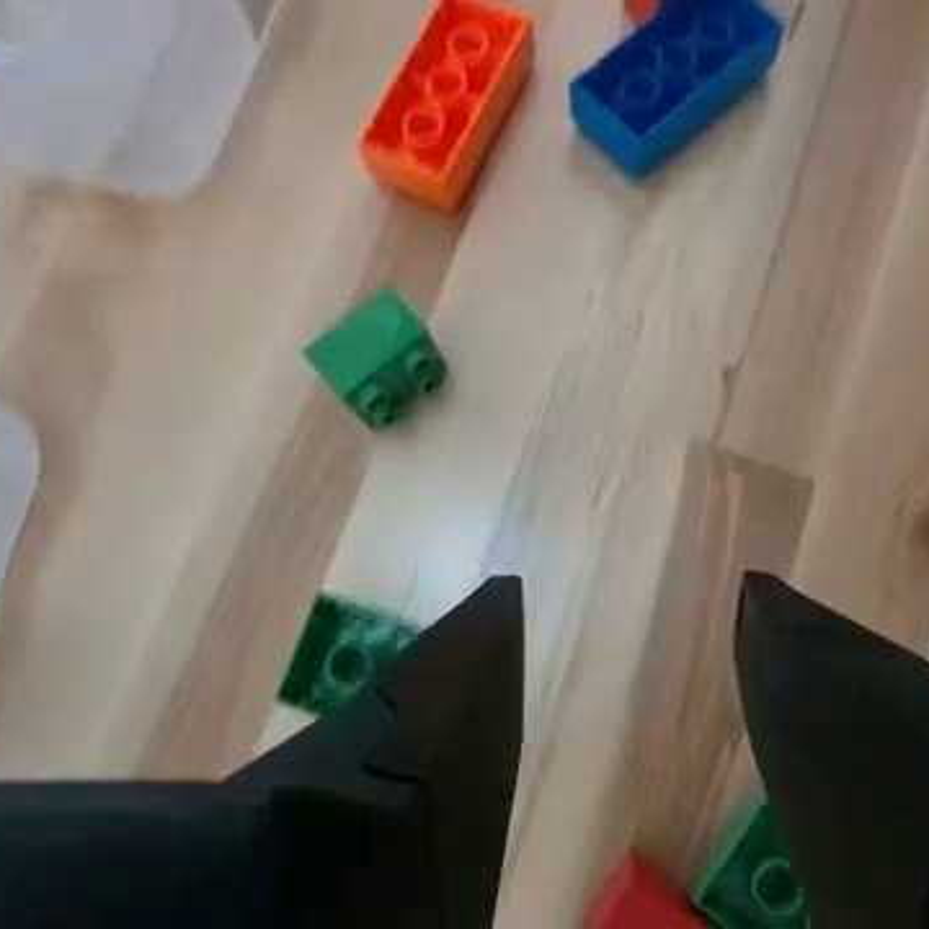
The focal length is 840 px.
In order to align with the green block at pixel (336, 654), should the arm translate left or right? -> left
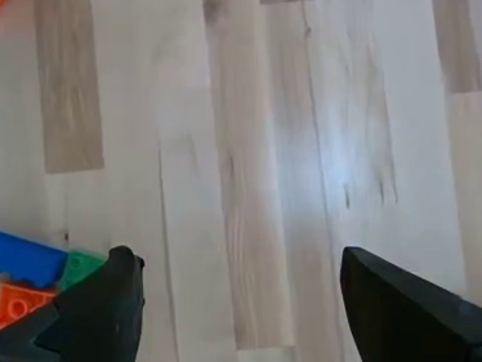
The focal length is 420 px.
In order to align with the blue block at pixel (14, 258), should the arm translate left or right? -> left
